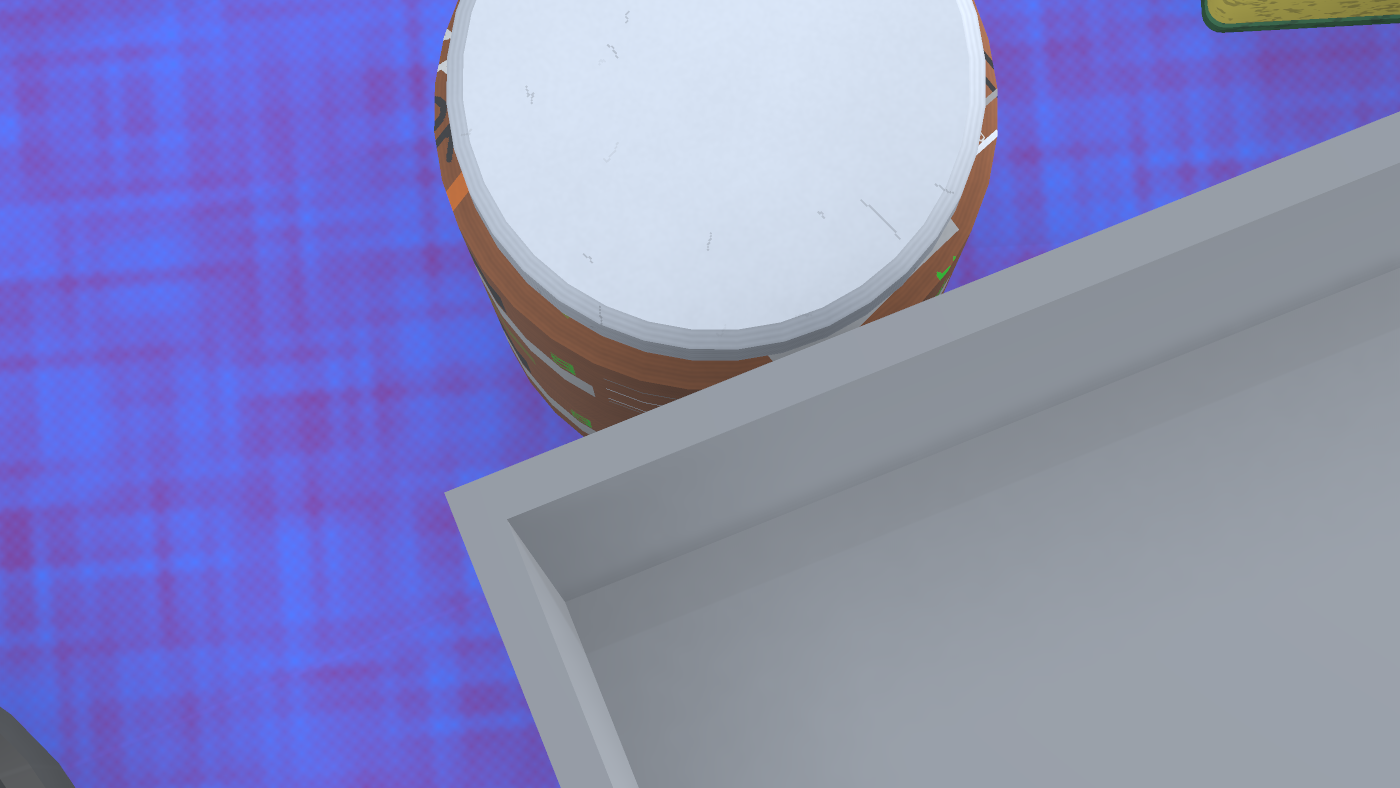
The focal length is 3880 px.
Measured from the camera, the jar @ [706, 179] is 44 cm away.
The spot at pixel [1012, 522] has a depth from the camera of 58 cm.
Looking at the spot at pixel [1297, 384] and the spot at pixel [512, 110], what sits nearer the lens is the spot at pixel [512, 110].
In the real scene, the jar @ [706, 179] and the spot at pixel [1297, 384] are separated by 17 cm, point to point.
